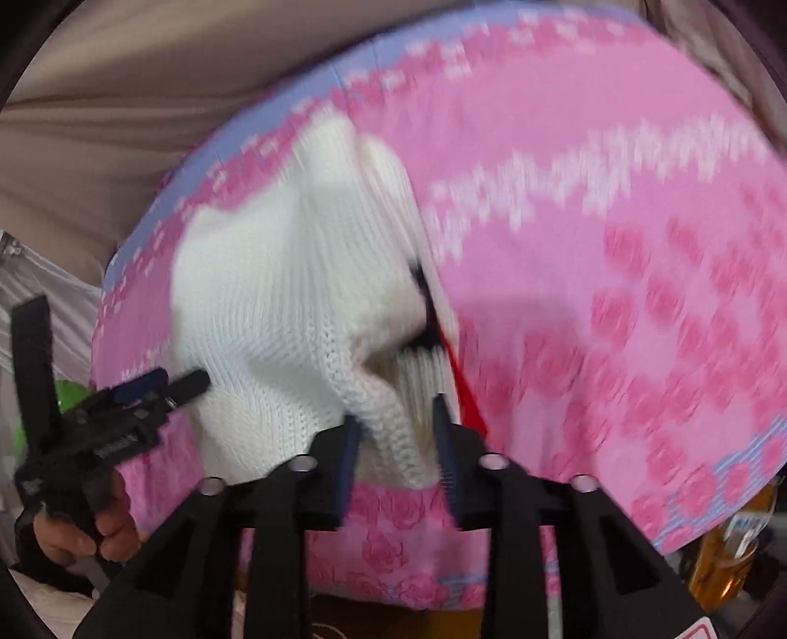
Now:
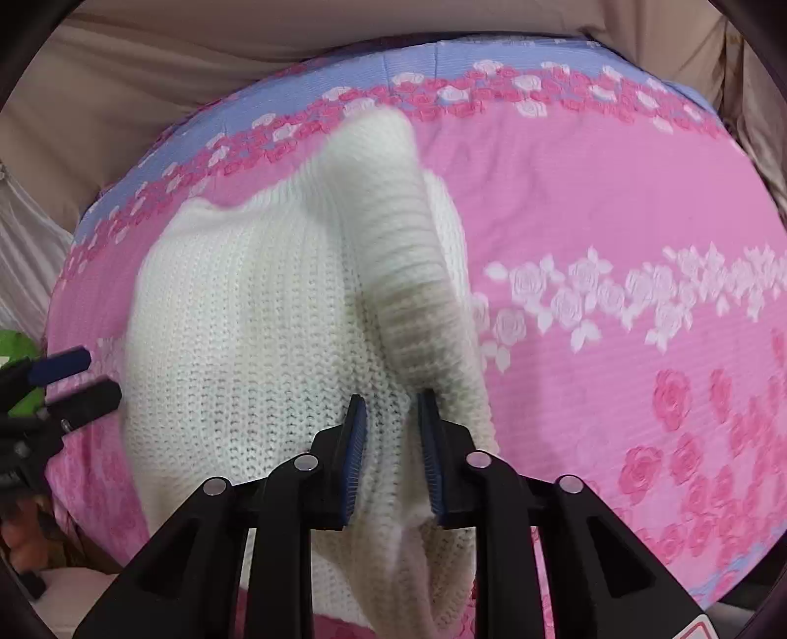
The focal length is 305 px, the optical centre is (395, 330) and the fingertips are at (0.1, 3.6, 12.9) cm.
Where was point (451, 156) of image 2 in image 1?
[396, 124]
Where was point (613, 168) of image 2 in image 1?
[533, 93]
